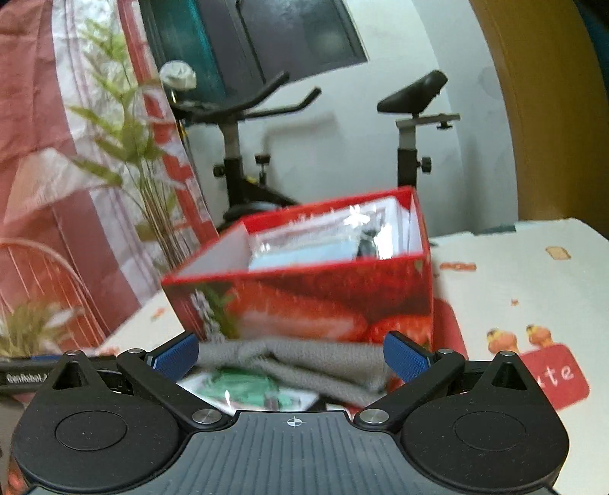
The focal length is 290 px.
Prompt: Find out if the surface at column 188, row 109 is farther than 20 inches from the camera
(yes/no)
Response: Yes

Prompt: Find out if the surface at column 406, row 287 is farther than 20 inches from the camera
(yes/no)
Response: No

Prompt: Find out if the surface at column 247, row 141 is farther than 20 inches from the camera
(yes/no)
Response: Yes

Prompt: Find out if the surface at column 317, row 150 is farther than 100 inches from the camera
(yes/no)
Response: No

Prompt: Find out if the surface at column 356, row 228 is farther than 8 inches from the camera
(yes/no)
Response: Yes

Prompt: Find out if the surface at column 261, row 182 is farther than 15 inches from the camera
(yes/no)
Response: Yes

